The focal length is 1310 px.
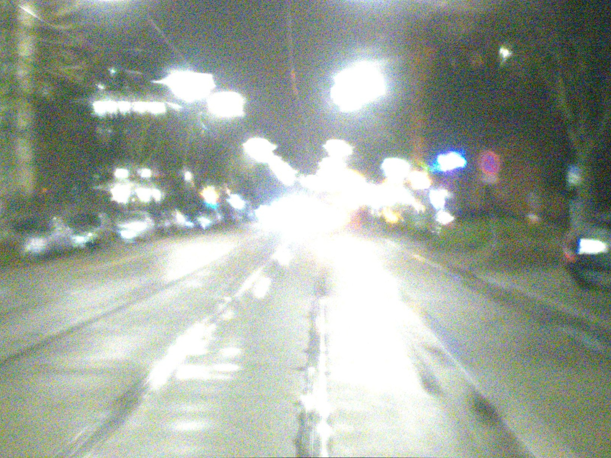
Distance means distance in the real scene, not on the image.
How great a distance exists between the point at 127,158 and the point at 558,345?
46799mm

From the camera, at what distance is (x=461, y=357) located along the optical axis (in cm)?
1331

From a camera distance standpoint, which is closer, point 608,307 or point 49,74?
point 608,307

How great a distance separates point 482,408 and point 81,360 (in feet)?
14.4

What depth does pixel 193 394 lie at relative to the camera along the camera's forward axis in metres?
10.4

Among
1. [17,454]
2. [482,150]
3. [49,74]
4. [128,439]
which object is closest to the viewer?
[17,454]

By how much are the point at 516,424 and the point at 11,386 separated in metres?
4.22

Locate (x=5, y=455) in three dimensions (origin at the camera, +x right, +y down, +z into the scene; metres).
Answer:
(-1.83, 1.37, 8.01)

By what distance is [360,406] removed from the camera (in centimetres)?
1000

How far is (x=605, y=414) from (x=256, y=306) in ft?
31.6

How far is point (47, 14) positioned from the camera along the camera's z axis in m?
39.2

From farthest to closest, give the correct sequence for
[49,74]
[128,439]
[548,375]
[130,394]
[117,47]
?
[117,47] > [49,74] > [548,375] > [130,394] > [128,439]

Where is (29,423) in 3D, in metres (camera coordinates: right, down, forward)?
(-1.86, 1.31, 8.85)

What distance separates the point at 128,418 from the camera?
9311mm

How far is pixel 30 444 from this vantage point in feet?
27.3

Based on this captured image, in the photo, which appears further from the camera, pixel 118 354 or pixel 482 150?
pixel 482 150

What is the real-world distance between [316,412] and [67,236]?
1333 inches

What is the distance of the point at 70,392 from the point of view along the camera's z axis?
1045 cm

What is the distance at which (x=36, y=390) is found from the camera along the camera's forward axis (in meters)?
10.6

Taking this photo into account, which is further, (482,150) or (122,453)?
(482,150)

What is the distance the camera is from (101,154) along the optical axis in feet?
196

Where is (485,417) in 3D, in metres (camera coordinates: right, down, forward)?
(1.31, 1.36, 9.51)

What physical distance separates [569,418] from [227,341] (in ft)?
20.2
